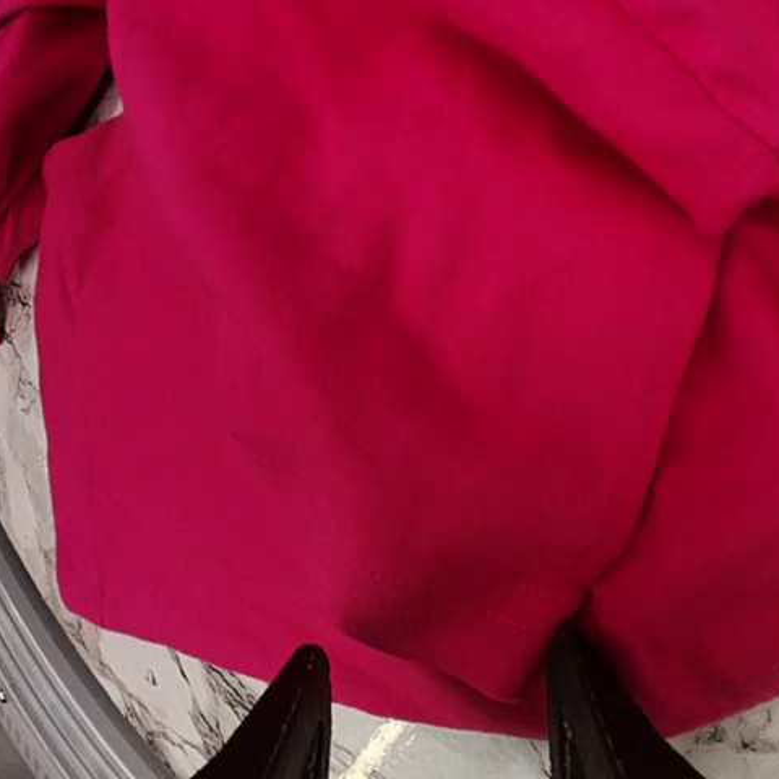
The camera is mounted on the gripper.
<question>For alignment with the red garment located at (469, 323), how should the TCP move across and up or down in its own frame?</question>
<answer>0.2 inches to the right / 2.3 inches up</answer>
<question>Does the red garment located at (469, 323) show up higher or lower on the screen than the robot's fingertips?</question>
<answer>higher</answer>
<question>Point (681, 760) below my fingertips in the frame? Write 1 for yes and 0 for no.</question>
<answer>1</answer>
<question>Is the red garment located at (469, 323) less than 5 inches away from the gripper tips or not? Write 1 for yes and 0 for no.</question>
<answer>1</answer>
